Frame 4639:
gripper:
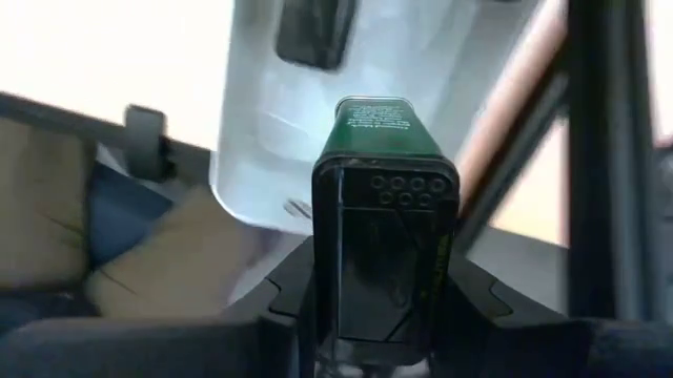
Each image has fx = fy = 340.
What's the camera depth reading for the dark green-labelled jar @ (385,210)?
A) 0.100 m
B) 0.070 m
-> B
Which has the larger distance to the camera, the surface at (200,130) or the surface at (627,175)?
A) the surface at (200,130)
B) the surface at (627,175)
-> A
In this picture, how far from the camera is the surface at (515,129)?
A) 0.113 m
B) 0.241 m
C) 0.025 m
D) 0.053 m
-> B
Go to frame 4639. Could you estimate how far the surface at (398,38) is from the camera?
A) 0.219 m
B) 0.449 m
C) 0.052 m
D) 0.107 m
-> A
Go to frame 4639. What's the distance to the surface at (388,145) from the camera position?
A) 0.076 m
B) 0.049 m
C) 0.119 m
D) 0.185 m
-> A
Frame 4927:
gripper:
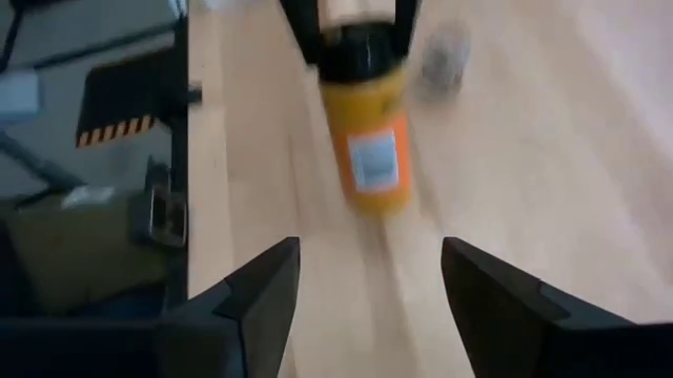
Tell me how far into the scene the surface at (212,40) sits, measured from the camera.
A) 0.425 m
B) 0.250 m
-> A
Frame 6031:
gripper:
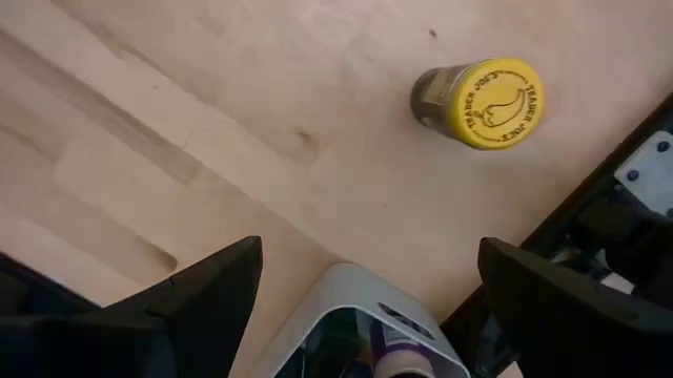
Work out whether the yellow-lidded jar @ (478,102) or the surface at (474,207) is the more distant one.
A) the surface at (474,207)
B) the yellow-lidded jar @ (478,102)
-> A
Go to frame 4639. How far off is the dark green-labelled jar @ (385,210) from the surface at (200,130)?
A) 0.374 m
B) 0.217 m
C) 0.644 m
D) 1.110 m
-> B
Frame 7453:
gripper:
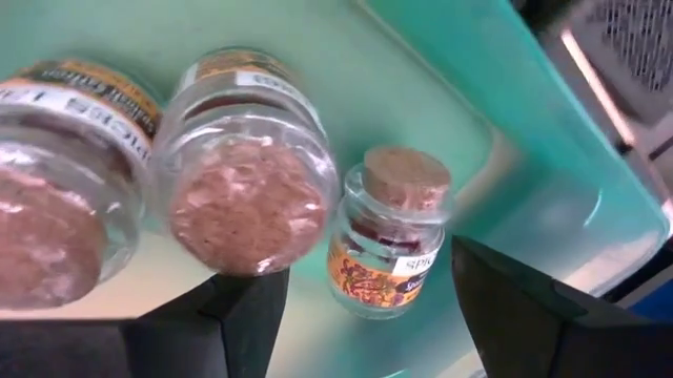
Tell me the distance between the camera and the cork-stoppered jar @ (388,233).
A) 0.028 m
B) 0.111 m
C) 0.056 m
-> B
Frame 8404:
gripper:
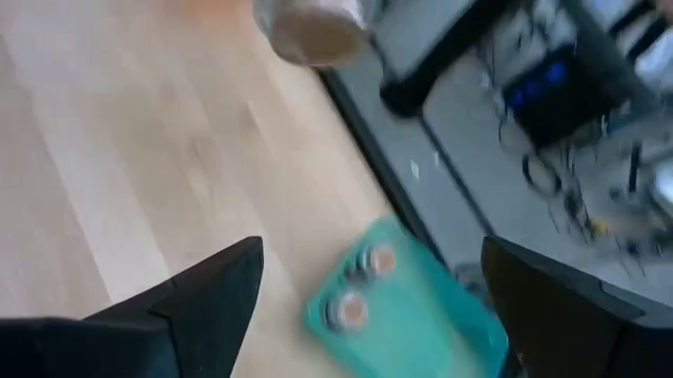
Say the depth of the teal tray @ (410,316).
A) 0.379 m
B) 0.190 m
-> A
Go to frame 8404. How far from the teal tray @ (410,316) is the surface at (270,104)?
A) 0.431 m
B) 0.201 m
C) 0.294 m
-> C
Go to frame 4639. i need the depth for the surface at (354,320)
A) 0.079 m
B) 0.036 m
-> A
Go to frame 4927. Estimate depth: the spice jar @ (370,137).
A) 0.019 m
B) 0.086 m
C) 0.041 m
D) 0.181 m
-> D
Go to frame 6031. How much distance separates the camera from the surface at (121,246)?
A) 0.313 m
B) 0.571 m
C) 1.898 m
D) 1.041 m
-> A
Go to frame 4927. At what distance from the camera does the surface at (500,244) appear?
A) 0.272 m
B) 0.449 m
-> A
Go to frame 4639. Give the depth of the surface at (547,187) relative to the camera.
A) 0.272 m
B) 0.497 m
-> A
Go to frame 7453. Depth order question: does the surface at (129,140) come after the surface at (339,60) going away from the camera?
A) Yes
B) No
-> B
